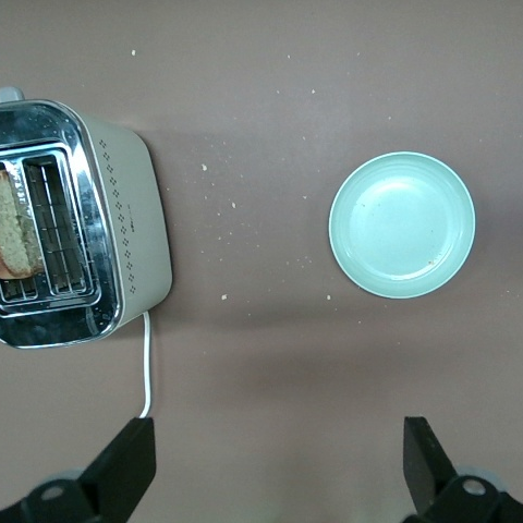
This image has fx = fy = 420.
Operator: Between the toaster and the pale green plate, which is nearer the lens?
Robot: the toaster
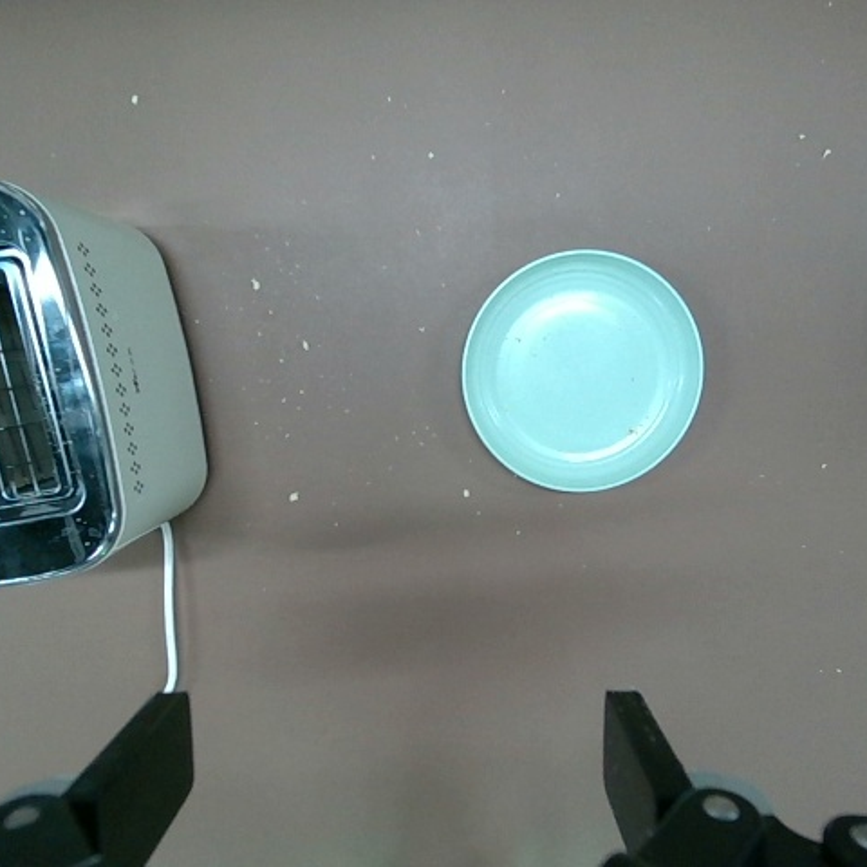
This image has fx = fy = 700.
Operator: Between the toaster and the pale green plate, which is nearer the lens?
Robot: the toaster
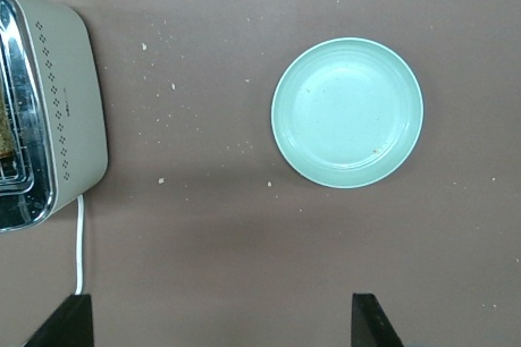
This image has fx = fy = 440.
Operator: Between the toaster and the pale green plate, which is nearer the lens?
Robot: the toaster
